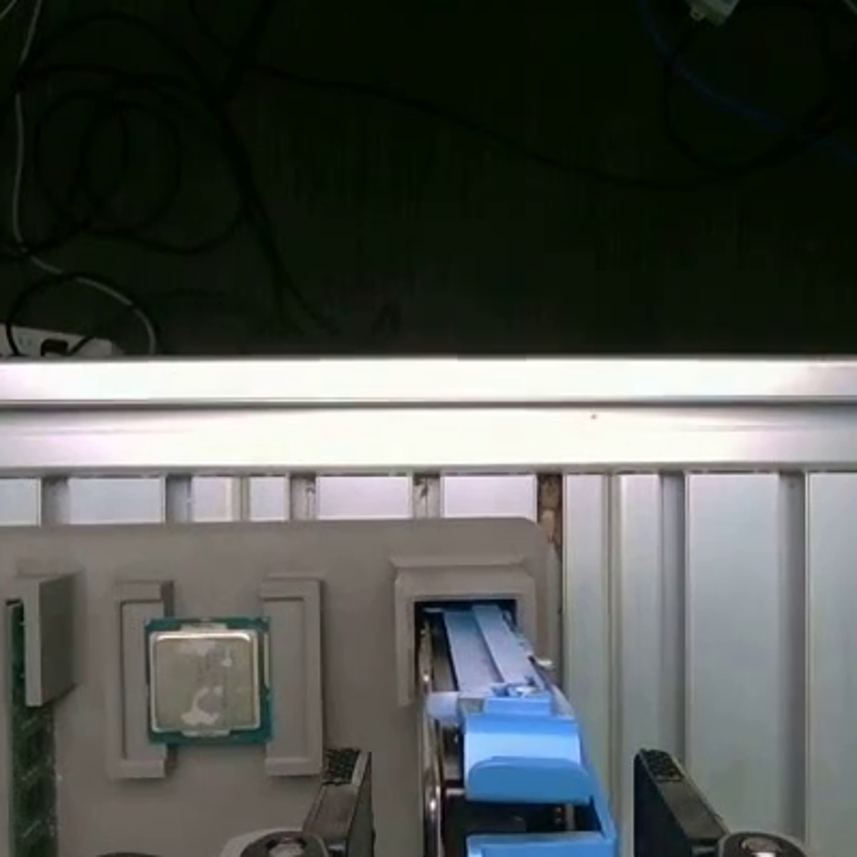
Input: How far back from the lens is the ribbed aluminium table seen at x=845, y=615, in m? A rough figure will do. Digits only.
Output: 0.28
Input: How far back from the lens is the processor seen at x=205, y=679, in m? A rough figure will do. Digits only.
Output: 0.25
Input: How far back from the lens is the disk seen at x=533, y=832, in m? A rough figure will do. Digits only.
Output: 0.12
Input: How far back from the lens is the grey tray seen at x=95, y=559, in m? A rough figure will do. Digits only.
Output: 0.26
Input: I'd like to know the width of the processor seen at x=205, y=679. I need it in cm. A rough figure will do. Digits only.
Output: 4
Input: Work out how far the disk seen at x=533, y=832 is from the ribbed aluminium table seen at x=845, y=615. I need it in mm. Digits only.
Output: 195
